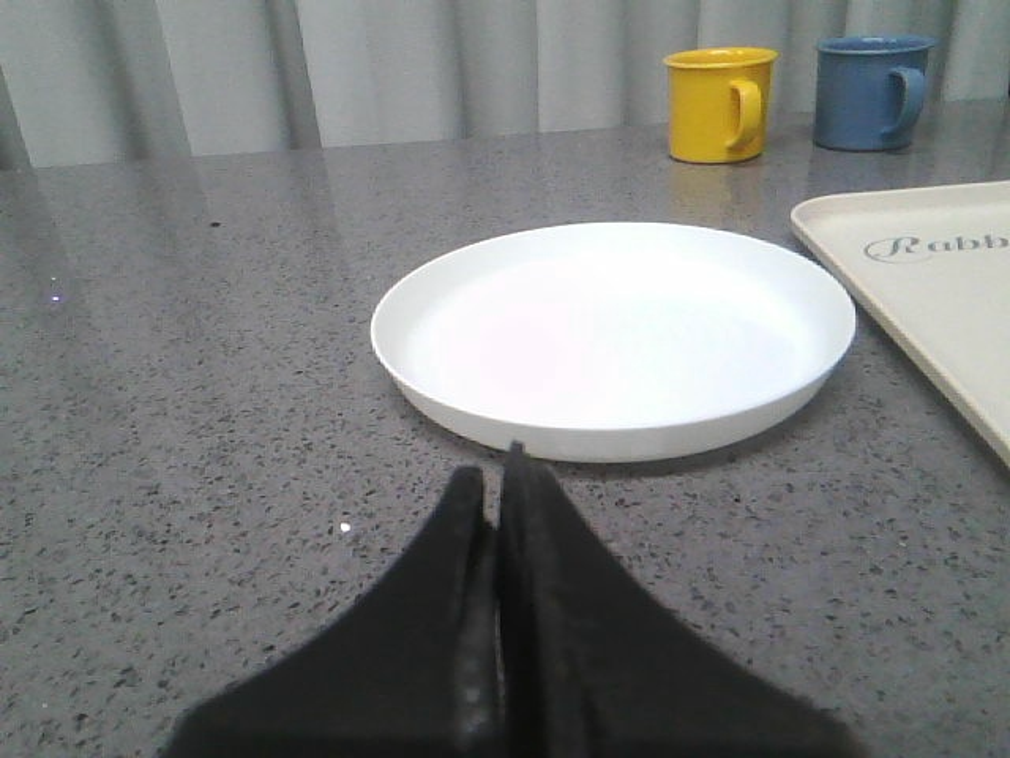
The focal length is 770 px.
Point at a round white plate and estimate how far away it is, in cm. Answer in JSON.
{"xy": [614, 335], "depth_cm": 32.7}
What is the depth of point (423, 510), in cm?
23.4
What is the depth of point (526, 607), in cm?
8.7
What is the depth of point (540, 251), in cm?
39.5
